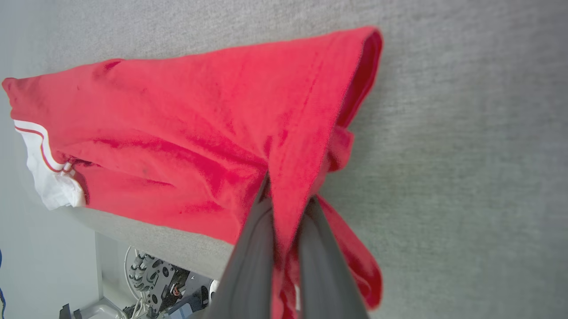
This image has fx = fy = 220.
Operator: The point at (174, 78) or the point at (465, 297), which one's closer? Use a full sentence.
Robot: Between the point at (465, 297) and the point at (174, 78), the one more in the foreground is the point at (465, 297).
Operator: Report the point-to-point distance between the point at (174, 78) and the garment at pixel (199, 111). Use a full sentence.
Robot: The point at (174, 78) and the garment at pixel (199, 111) are 0.029 metres apart.
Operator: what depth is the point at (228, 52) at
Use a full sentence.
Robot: The point at (228, 52) is at a depth of 0.123 metres.
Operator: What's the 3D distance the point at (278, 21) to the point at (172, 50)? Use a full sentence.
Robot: The distance from the point at (278, 21) to the point at (172, 50) is 0.081 metres.
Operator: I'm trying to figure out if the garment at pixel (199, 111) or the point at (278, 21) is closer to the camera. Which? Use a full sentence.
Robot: Of the point at (278, 21) and the garment at pixel (199, 111), the one nearer the lens is the point at (278, 21).
